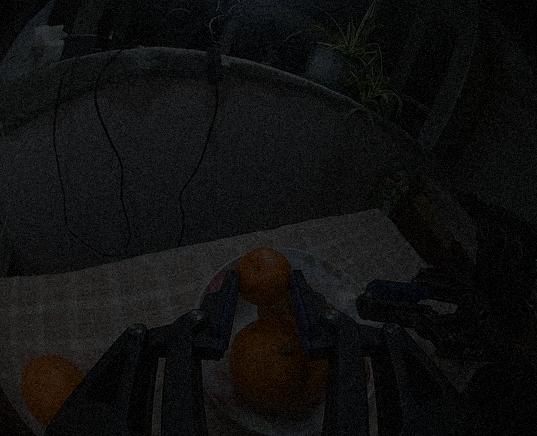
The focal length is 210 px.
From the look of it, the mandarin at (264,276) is 4.6 in from the camera.
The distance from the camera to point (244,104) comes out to 11.9 in.
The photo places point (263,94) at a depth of 11.9 in.
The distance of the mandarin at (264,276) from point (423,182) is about 49.2 in.
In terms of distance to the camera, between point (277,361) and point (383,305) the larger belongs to point (383,305).
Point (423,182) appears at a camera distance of 36.1 in.
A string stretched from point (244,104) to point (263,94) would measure 1.5 in.
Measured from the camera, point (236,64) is 9.3 in away.
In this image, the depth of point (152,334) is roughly 2.6 in.
